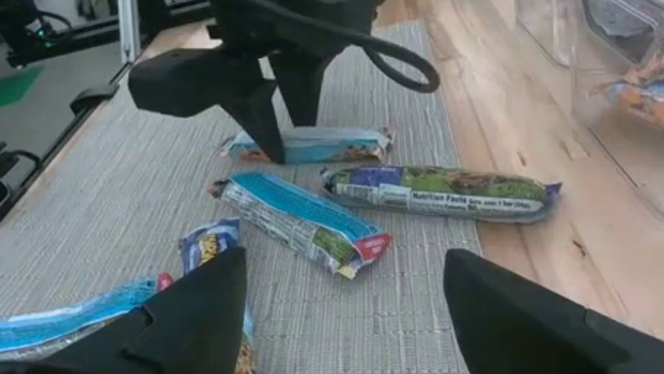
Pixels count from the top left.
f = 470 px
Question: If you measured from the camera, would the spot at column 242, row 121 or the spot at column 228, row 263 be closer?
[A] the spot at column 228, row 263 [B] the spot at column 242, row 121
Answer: [A] the spot at column 228, row 263

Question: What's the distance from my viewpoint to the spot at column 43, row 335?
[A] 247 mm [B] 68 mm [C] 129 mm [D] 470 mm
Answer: [A] 247 mm

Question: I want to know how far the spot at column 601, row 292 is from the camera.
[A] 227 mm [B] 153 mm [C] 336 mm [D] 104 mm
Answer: [A] 227 mm

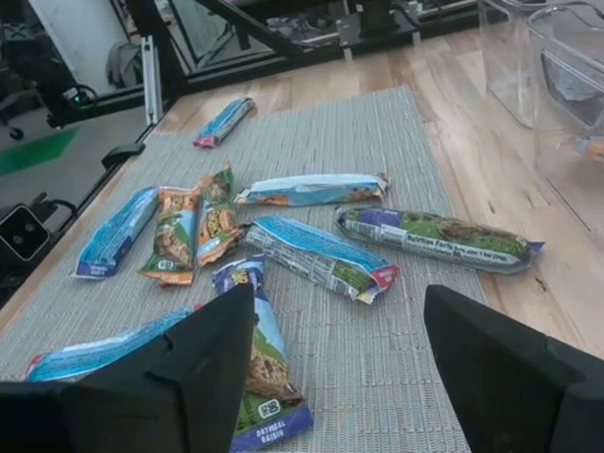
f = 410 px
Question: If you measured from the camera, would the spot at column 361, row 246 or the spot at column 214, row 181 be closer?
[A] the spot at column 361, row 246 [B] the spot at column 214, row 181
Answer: [A] the spot at column 361, row 246

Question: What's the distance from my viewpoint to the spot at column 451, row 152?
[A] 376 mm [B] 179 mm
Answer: [A] 376 mm

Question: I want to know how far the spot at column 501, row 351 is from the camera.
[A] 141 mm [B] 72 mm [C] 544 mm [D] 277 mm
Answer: [B] 72 mm

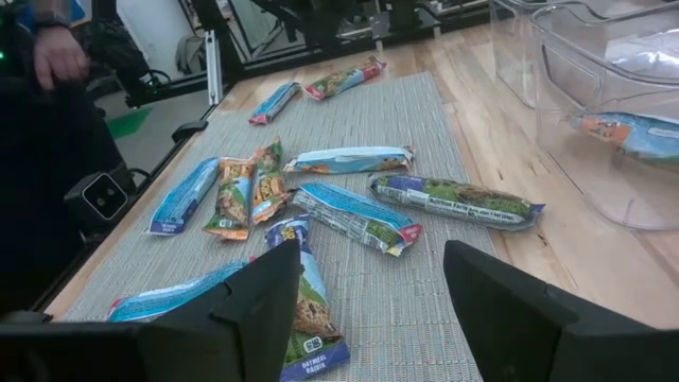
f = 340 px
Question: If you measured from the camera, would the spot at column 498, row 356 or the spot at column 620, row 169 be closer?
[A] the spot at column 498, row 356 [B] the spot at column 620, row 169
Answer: [A] the spot at column 498, row 356

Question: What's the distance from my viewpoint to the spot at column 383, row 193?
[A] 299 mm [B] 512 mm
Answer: [A] 299 mm

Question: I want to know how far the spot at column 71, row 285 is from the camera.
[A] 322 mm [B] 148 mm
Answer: [A] 322 mm

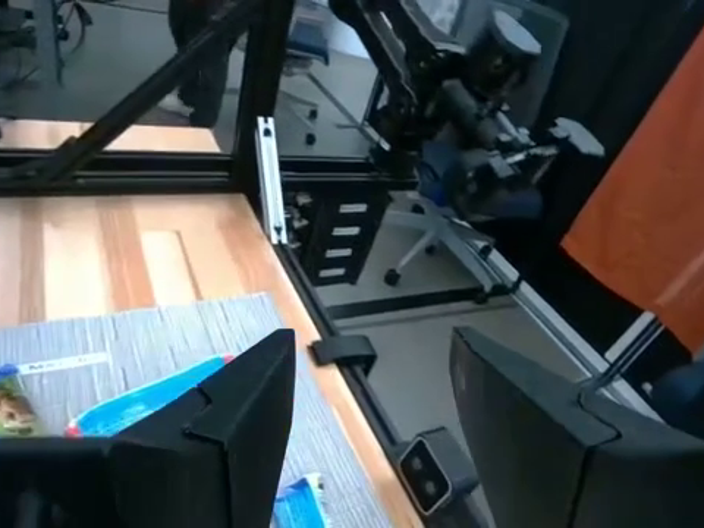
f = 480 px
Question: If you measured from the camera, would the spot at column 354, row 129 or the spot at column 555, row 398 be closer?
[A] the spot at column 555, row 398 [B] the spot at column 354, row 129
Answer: [A] the spot at column 555, row 398

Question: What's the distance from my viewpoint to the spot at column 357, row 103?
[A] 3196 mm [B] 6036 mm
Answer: [A] 3196 mm

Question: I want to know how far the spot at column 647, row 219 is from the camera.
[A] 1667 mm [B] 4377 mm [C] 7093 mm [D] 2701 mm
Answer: [A] 1667 mm

